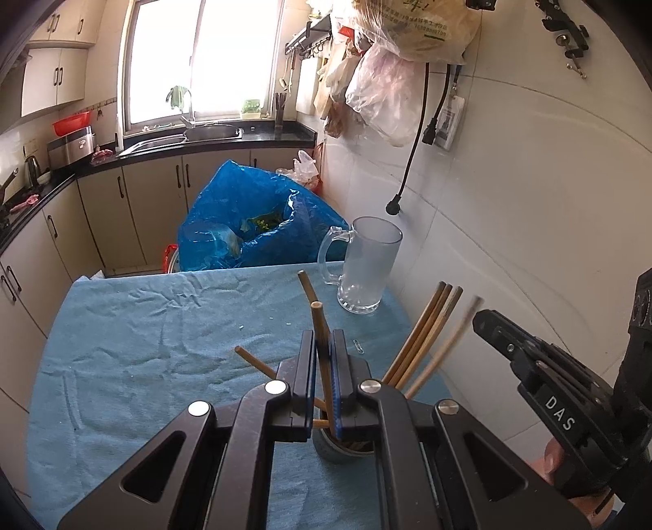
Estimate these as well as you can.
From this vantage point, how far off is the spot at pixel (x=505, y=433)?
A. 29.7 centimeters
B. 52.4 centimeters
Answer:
A.
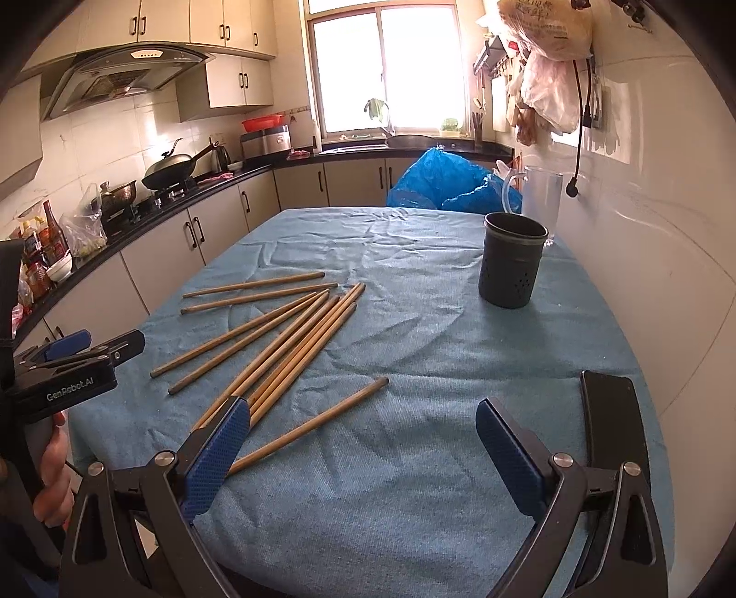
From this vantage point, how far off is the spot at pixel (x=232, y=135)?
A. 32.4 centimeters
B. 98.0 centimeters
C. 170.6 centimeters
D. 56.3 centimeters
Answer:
C.
